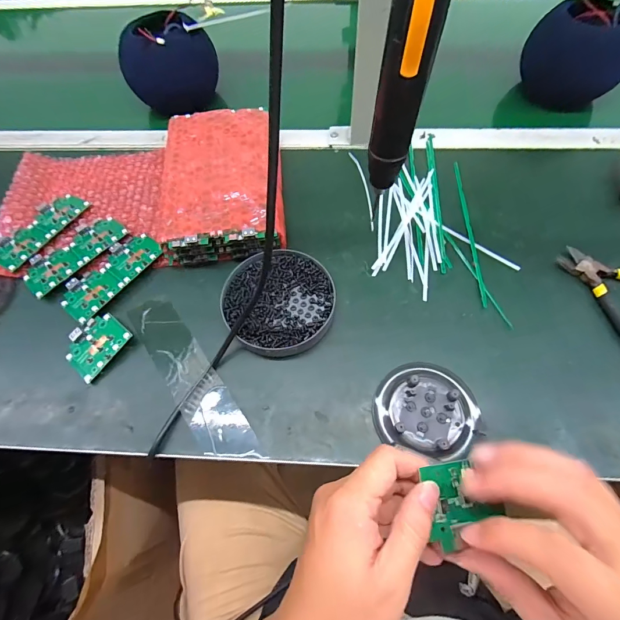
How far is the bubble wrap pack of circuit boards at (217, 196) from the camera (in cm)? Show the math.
Edges: (211, 111), (211, 262)
Physical span ≈ 18.2 cm
Apparent span = 262 − 111 = 151 px
Focal length ≈ 350 px
Depth = focal length × physical span ÷ apparent span = 350 × 18.2 ÷ 151 = 42.2 cm
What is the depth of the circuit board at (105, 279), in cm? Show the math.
Edges: (68, 314), (155, 241)
Physical span ≈ 12.7 cm
Apparent span = √((155 − 68)² + (314 − 241)²) = 114 px
Depth = focal length × physical span ÷ apparent span = 350 × 12.7 ÷ 114 = 39.0 cm
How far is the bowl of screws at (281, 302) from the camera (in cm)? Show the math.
Edges: (220, 303), (335, 303)
Physical span ≈ 11.8 cm
Apparent span = 335 − 220 = 115 px
Depth = focal length × physical span ÷ apparent span = 350 × 11.8 ÷ 115 = 35.9 cm
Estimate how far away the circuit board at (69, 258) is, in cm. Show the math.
Edges: (29, 289), (119, 222)
Physical span ≈ 13.0 cm
Apparent span = √((119 − 29)² + (289 − 222)²) = 112 px
Depth = focal length × physical span ÷ apparent span = 350 × 13.0 ÷ 112 = 40.6 cm
